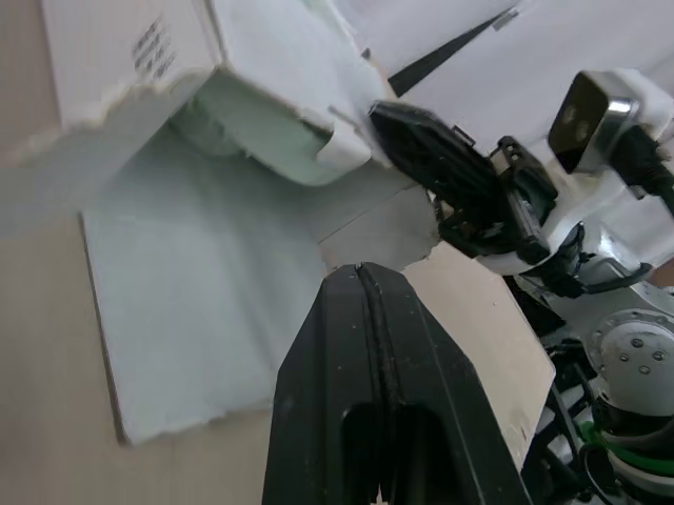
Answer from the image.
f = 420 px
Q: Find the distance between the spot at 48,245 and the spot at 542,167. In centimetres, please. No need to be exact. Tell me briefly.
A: ~22 cm
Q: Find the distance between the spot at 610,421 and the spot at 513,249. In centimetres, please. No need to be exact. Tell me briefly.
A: ~16 cm
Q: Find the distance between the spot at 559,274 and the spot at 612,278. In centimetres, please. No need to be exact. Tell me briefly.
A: ~3 cm
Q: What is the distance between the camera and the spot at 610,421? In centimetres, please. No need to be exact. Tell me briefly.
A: Close to 27 cm.
